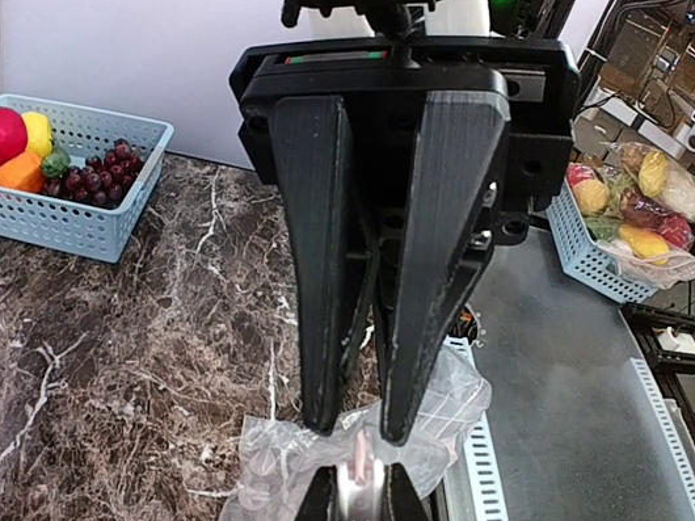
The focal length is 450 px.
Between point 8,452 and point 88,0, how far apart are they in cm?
63.7

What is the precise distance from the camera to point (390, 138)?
0.376 feet

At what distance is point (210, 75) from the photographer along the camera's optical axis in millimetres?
649

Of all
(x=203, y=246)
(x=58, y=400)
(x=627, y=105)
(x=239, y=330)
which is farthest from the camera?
(x=627, y=105)

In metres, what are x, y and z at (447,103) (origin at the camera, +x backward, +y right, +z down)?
(-0.101, 0.024, -0.037)

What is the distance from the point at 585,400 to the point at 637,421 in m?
0.11

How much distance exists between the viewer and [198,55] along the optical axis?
62.6cm

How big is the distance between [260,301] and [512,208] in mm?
396

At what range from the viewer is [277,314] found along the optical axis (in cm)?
49.9

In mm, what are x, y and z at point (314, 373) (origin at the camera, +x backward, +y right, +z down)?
(-99, -8, 25)

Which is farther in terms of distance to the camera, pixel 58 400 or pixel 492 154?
pixel 58 400

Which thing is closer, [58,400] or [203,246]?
[58,400]

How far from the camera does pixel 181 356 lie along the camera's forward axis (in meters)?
0.42

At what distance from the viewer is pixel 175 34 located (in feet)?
1.97

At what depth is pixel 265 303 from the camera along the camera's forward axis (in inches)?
19.80

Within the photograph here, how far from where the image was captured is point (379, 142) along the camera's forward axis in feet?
0.38

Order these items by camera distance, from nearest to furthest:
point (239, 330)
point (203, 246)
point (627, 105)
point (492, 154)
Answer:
point (492, 154) < point (239, 330) < point (203, 246) < point (627, 105)

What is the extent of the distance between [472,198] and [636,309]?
0.82 metres

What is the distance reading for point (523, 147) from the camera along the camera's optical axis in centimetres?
13.3

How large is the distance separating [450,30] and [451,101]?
0.179 ft

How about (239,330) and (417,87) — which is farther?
(239,330)

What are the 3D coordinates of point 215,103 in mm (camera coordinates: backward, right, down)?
(-680, -215, -254)

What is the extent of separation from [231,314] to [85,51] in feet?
1.69
